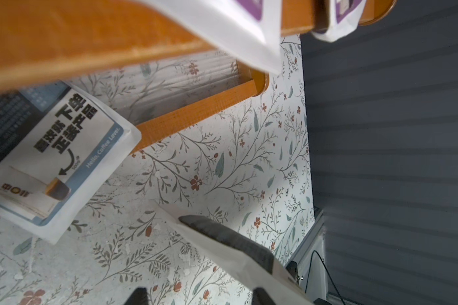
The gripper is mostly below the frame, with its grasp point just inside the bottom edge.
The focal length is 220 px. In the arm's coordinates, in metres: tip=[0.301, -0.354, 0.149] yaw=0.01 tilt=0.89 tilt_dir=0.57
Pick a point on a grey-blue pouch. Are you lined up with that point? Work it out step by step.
Grey-blue pouch: at (35, 159)
Going straight down, the gripper lands at: (84, 232)
Offset right in the image ≈ -0.038 m
Offset up in the image ≈ 0.056 m
Image right, in the arm's axes = (cos(yaw), sin(yaw)) = (cos(0.01), sin(0.01)) = (1.000, 0.010)
Image up, in the arm's axes = (-sin(yaw), cos(yaw)) = (-0.010, 1.000)
Move = offset right · image right + offset up · image up = -0.038 · (1.000, 0.010) + 0.056 · (-0.010, 1.000) = (-0.039, 0.056) m
Target = tip + move = (0.301, -0.354) + (-0.039, 0.056) = (0.262, -0.298) m
Length of the move = √((-0.039)² + 0.056²) = 0.068 m
Lined up (within 0.02 m)? 0.068 ≥ 0.02, so no
